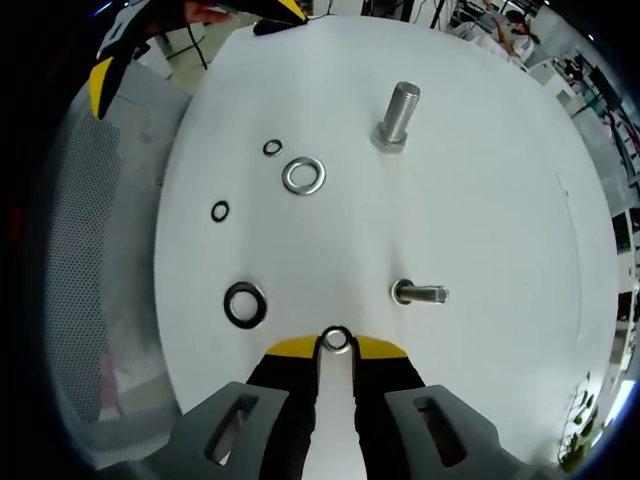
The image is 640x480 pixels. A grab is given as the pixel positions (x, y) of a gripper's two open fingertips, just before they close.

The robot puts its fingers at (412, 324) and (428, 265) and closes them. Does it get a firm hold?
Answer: Yes

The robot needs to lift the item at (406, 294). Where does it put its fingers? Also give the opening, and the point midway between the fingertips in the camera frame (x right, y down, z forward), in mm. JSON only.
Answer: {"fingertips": [[407, 325], [425, 262]], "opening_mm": 41, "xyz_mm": [55, 30, 120]}

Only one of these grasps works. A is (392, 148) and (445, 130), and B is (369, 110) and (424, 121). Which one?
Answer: B

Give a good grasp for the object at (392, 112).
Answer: [[374, 106], [422, 125]]

